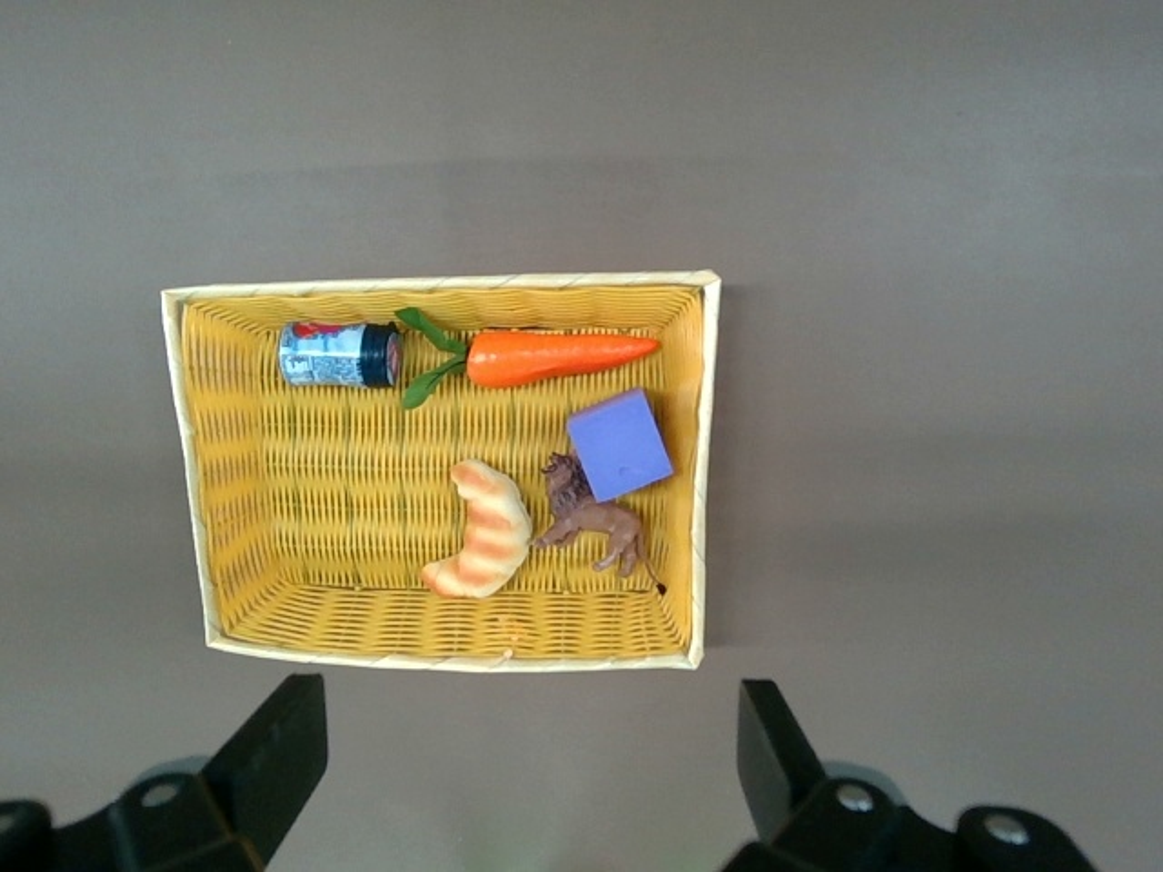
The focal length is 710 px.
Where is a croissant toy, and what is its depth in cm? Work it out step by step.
Position in the image: (498, 527)
Edges: (464, 597), (500, 473)
Size in pixels = √((500 − 464)² + (597 − 473)²) = 129 px
True size ≈ 10.5 cm
Depth = focal length × true size ÷ size in pixels = 710 × 10.5 ÷ 129 = 57.8 cm
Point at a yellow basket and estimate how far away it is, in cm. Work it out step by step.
Position in the image: (324, 500)
Edges: (187, 479), (705, 469)
Size in pixels = √((705 − 187)² + (479 − 469)²) = 518 px
True size ≈ 38.5 cm
Depth = focal length × true size ÷ size in pixels = 710 × 38.5 ÷ 518 = 52.8 cm
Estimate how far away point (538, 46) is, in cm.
51.0
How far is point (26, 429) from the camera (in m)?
0.587
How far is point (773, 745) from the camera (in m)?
0.120
